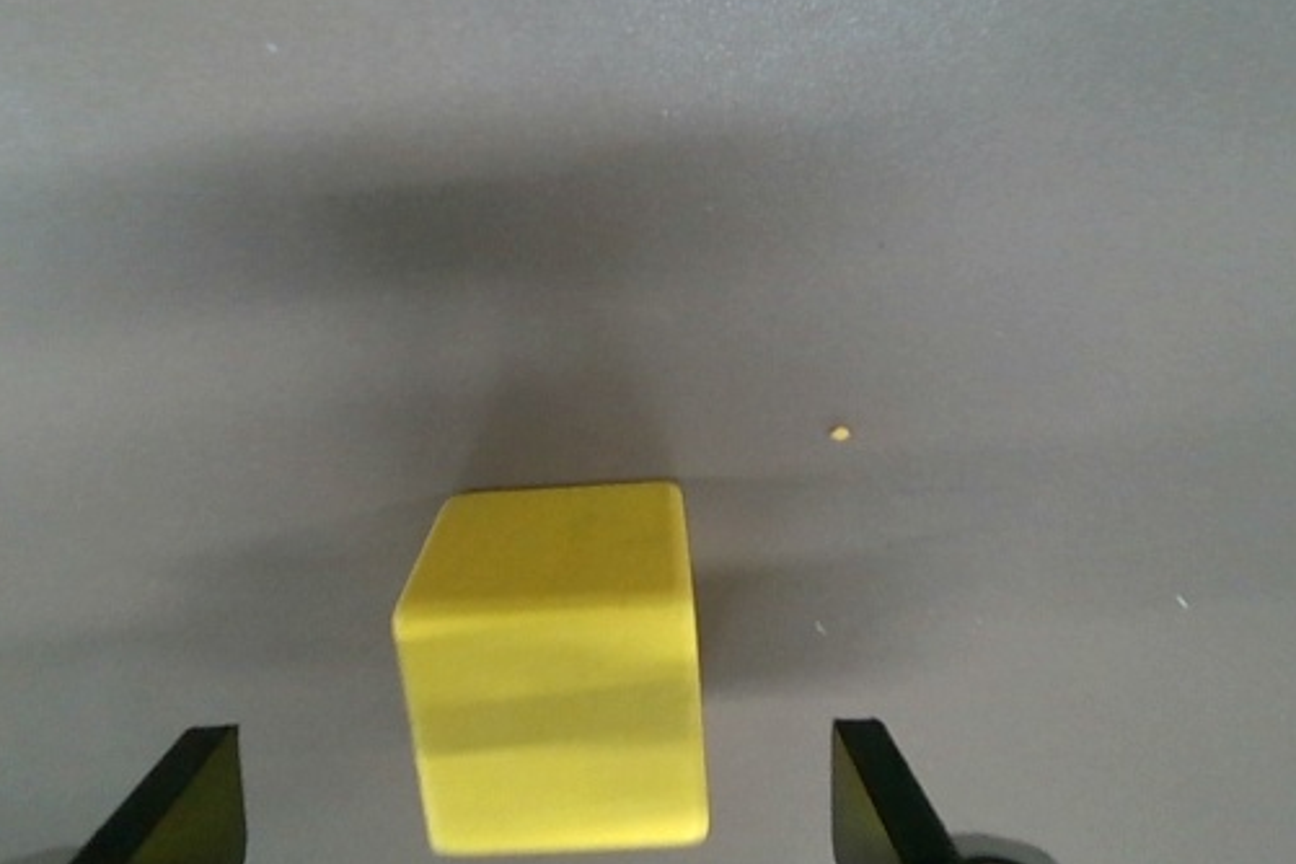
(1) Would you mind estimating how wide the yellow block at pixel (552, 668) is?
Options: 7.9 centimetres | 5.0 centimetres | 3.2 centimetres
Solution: 5.0 centimetres
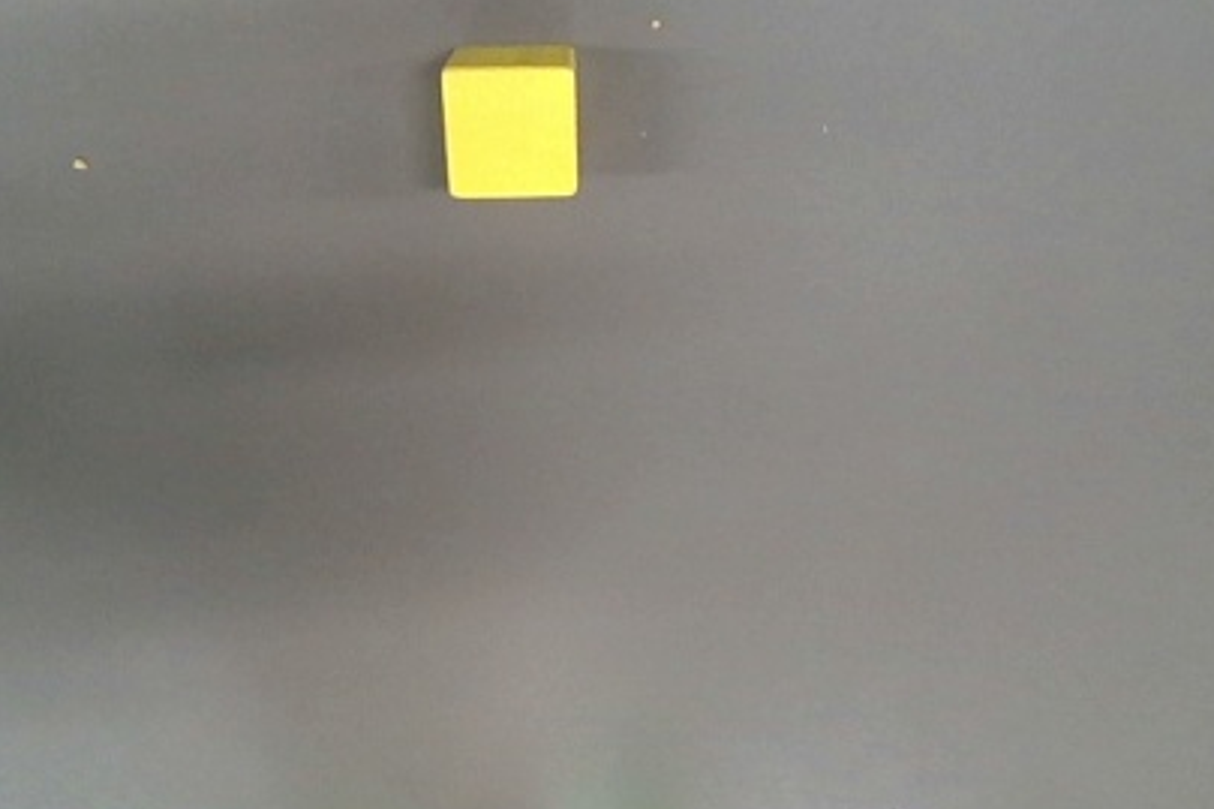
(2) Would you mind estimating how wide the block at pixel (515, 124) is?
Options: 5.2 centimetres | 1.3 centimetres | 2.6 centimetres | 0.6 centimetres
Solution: 5.2 centimetres
